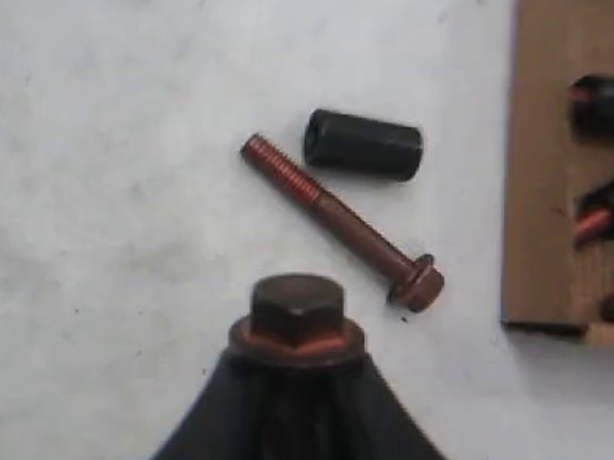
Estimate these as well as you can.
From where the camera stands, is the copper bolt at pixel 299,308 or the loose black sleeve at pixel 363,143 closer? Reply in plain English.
It's the copper bolt.

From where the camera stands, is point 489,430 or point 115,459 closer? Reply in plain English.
It's point 115,459.

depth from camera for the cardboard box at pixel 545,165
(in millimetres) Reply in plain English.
It's roughly 238 millimetres from the lens.

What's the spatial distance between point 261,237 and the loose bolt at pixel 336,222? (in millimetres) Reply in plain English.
The distance is about 23 millimetres.

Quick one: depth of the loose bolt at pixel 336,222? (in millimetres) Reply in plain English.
Maybe 230 millimetres.

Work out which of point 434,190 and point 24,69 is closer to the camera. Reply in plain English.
Point 24,69 is closer.

